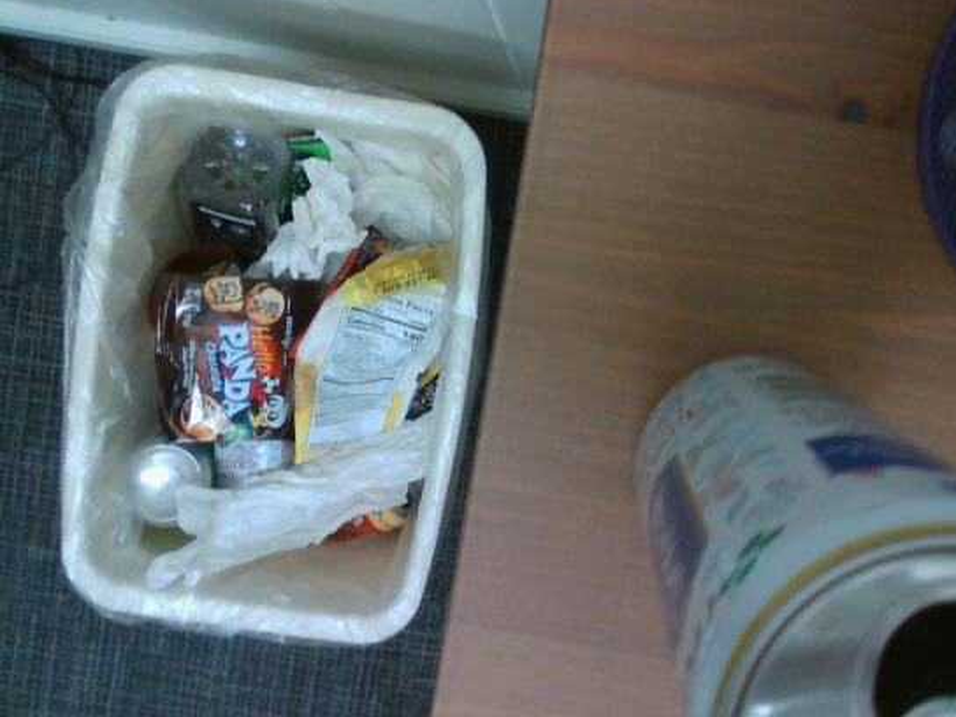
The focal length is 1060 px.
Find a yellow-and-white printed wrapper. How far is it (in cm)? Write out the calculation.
Position in the image: (371, 368)
Opposite edges: (297, 354), (440, 354)
Apparent span = 440 - 297 = 143 px
Actual span: about 8.7 cm
Depth = focal length * actual span / apparent span = 1060 * 8.7 / 143 = 64.5 cm
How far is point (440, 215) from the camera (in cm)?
67.7
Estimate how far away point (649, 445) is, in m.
0.230
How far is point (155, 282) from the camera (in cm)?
66.2
